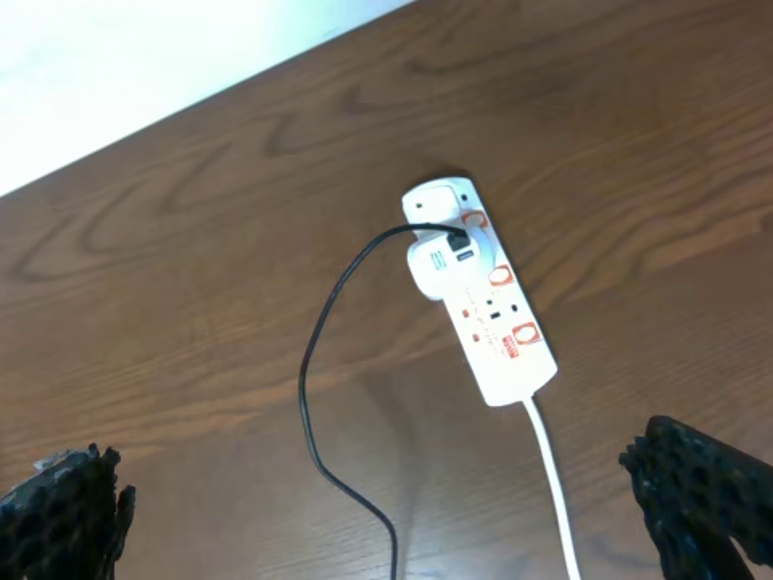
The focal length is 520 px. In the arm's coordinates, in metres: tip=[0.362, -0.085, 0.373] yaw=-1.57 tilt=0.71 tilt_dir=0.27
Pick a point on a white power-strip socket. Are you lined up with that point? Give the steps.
White power-strip socket: pixel (498, 329)
Where the gripper would land if lowered vertically: (455, 434)
Error right in the picture ≈ 0.041 m
Error up in the picture ≈ 0.087 m
Picture right, in the arm's axes = (cos(yaw), sin(yaw)) = (cos(-1.57), sin(-1.57)) = (0.001, -1.000)
Picture up, in the arm's axes = (-sin(yaw), cos(yaw)) = (1.000, 0.001)
Move = error right × picture right + error up × picture up = 0.041 × (0.001, -1.000) + 0.087 × (1.000, 0.001) = (0.087, -0.041) m
New position = tip + move = (0.362, -0.085) + (0.087, -0.041) = (0.449, -0.126) m
Length of the move = √(0.087² + (-0.041)²) = 0.096 m
Lined up (within 0.02 m)? 0.096 ≥ 0.02, so no
